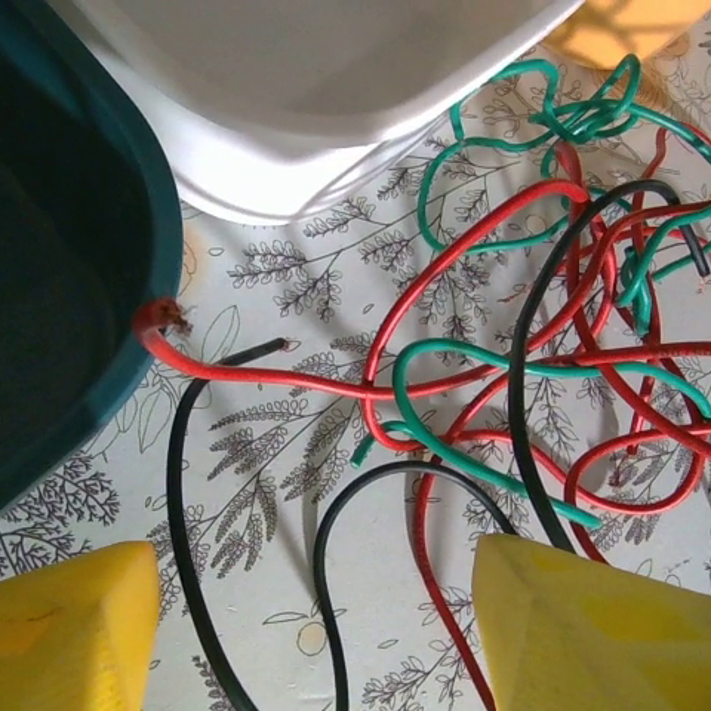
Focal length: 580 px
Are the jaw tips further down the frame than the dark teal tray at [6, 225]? Yes.
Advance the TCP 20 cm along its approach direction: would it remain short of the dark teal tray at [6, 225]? No.
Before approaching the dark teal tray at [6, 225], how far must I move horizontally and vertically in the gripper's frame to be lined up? Left by 8.5 cm, then up by 3.5 cm.
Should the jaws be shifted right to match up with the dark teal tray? No.
